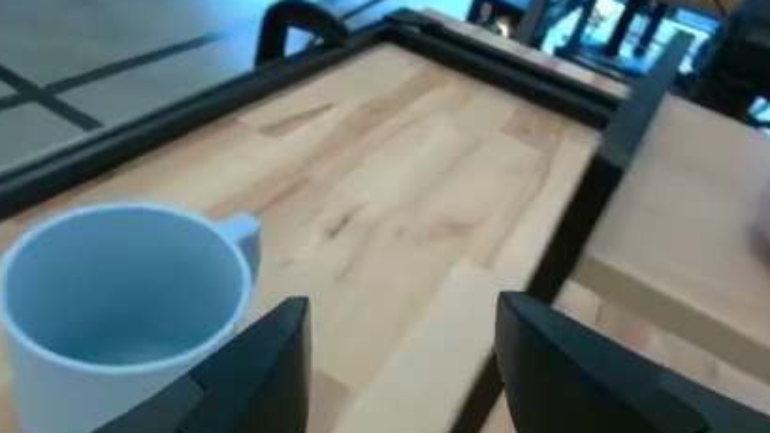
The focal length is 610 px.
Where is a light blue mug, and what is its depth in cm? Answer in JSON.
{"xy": [127, 275], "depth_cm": 26.3}
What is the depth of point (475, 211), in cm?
47.6
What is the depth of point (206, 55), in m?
2.51
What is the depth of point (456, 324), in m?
0.37
